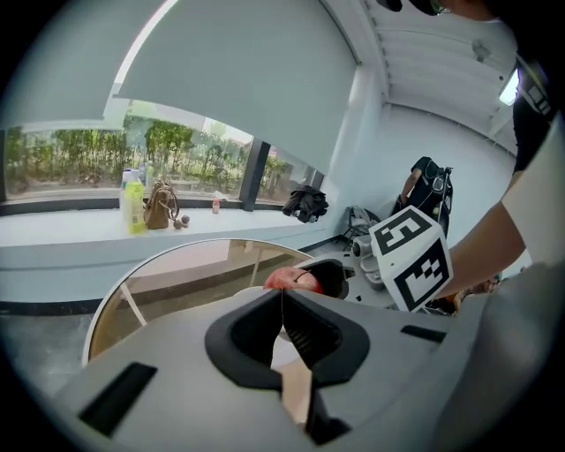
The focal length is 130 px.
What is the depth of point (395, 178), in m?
1.983
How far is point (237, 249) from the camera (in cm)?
43.3
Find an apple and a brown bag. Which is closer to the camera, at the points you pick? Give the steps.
Apple: at (283, 279), depth ~ 16.4 cm
Brown bag: at (162, 207), depth ~ 42.4 cm
Comparison: 16.4 < 42.4
Closer to the camera: apple
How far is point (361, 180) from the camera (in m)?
2.061
